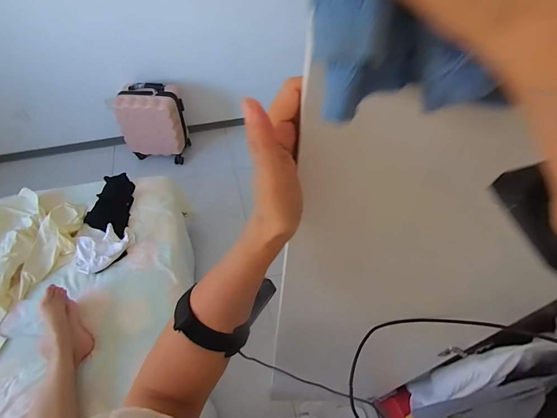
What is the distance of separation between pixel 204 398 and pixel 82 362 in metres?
0.81

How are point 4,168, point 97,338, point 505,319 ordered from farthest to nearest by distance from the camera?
point 4,168
point 97,338
point 505,319

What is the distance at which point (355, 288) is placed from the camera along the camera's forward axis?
2.040ft

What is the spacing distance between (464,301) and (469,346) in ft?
0.69

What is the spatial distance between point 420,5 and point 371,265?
53.3 cm

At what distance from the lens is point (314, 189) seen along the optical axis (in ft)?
1.99

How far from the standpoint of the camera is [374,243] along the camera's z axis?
0.61 meters

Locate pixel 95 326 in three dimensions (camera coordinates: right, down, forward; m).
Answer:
(-0.601, 0.385, 1.004)

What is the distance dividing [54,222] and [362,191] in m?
1.08

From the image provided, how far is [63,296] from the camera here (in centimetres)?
91.0

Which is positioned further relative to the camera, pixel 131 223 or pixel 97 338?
pixel 131 223

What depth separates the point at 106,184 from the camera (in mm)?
1277

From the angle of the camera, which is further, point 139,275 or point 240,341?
point 139,275

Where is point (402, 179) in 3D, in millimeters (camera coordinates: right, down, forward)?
(220, -52, 592)

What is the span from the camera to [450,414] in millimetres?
866

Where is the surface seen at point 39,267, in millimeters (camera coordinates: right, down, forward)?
(-819, 200, 1033)

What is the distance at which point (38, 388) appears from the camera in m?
0.84

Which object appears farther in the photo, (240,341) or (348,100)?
(240,341)

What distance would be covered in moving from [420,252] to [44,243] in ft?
3.84

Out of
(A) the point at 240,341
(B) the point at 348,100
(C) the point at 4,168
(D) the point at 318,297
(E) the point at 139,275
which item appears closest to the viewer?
(B) the point at 348,100

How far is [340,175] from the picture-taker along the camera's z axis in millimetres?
606

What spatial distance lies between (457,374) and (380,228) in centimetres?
49.8

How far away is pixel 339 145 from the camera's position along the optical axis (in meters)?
0.59
